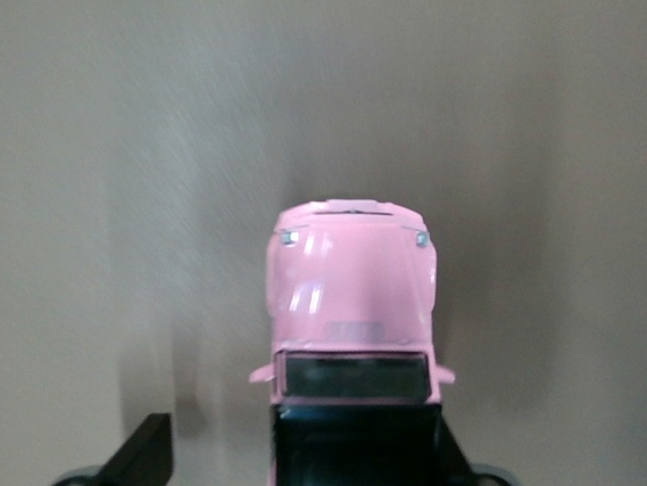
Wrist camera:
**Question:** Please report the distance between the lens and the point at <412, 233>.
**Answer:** 12.3 centimetres

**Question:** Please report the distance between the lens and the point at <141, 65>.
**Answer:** 14.2 centimetres

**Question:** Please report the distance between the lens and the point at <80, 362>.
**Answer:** 14.9 centimetres

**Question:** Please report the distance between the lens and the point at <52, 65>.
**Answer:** 14.1 centimetres

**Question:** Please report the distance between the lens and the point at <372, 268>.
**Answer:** 11.9 centimetres

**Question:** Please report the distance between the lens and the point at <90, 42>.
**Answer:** 14.1 centimetres

